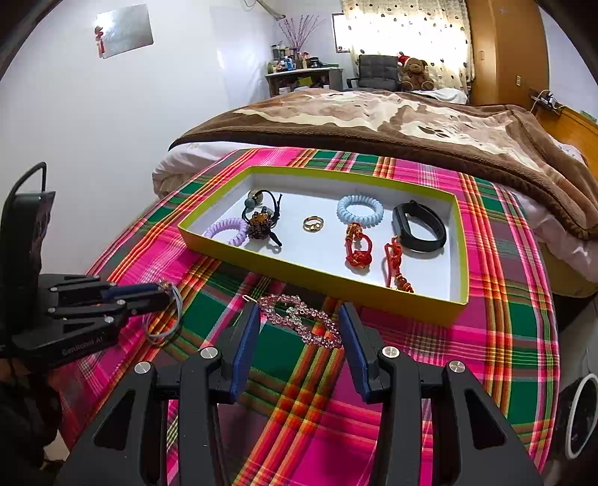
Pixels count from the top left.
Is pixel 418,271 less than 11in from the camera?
Yes.
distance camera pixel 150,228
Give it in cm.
29.3cm.
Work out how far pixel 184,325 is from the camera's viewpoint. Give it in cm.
17.7cm.
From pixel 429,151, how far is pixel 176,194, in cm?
51.4cm.
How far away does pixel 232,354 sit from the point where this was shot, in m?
0.077m.
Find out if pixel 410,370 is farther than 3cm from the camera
Yes.
